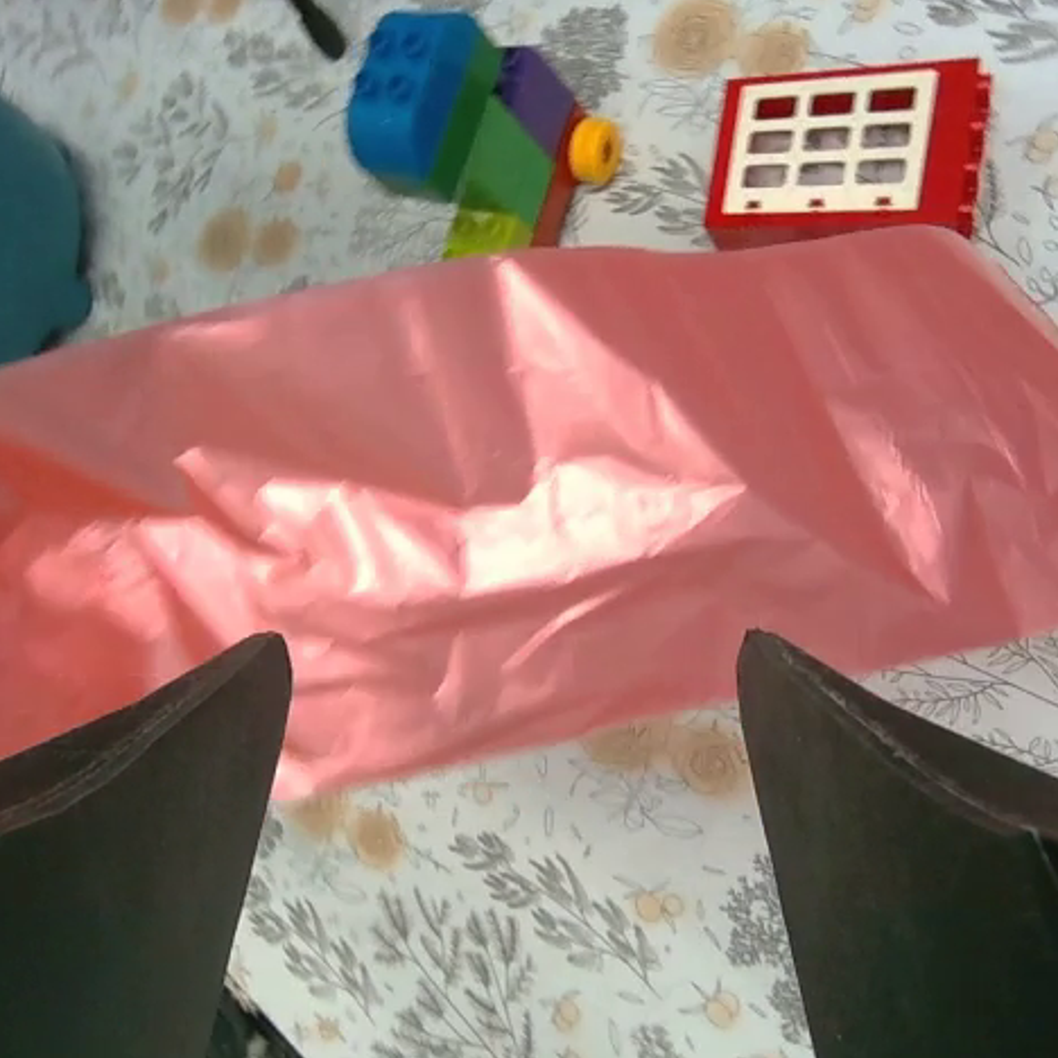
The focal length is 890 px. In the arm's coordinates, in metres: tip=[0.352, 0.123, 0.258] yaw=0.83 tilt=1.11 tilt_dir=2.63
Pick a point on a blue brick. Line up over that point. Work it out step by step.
Blue brick: pixel (412, 75)
Spot straight below the gripper: (634, 668)
Offset right in the image ≈ -0.090 m
Offset up in the image ≈ 0.214 m
Image right, in the arm's axes = (cos(yaw), sin(yaw)) = (cos(0.83), sin(0.83)) = (0.675, 0.738)
Image up, in the arm's axes = (-sin(yaw), cos(yaw)) = (-0.738, 0.675)
Move = offset right × image right + offset up × image up = -0.090 × (0.675, 0.738) + 0.214 × (-0.738, 0.675) = (-0.219, 0.078) m
Target = tip + move = (0.352, 0.123) + (-0.219, 0.078) = (0.133, 0.201) m
Length of the move = √((-0.219)² + 0.078²) = 0.232 m
Lined up before moving (within 0.02 m)? 0.232 ≥ 0.02, so no
